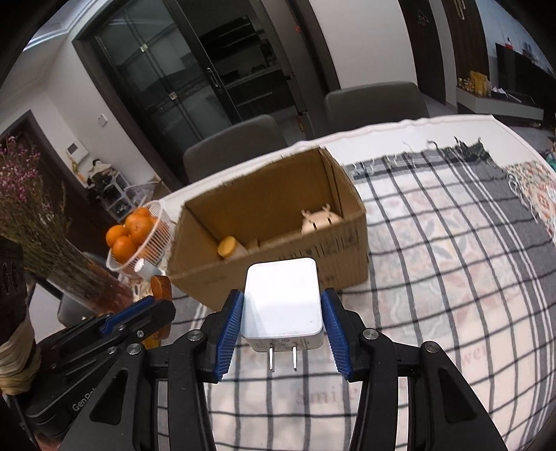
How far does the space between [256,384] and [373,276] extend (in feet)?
0.768

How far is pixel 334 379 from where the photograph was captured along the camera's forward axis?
0.744ft

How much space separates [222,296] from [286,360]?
0.415 feet

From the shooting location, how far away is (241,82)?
248.3cm

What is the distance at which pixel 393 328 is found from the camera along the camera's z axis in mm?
239

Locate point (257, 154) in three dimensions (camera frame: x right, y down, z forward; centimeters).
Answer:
(-7.7, -27.3, 65.2)

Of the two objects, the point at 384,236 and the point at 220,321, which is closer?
the point at 220,321

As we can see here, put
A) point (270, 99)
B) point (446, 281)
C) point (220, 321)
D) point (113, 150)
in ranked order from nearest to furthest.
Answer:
point (220, 321), point (446, 281), point (113, 150), point (270, 99)

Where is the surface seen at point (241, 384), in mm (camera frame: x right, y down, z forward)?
(-58, 215, 258)

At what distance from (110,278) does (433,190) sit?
770mm

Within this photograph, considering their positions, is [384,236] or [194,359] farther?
[384,236]

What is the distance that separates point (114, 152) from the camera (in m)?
1.301

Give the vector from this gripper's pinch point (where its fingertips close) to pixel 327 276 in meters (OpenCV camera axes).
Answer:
(0.056, 0.010, 0.128)

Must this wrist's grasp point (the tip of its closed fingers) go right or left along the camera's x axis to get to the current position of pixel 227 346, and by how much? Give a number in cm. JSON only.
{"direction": "left", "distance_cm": 2.4}

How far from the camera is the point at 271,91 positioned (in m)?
2.637

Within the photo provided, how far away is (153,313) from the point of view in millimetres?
124

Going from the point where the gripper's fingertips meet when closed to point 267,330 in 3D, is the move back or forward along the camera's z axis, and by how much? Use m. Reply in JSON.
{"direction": "back", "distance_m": 0.031}

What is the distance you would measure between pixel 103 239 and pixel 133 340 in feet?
6.449

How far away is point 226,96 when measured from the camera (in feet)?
3.977

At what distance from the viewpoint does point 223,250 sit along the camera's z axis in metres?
0.366

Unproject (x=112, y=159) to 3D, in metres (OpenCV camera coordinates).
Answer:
(-1.475, -0.698, 1.347)

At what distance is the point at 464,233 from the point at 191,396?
40.3 centimetres

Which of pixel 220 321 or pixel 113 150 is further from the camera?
pixel 113 150

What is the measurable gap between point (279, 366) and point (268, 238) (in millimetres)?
227

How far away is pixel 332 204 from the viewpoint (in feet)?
1.173

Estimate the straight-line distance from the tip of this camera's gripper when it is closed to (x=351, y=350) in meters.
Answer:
0.067

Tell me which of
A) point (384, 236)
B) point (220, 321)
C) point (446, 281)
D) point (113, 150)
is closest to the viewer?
point (220, 321)
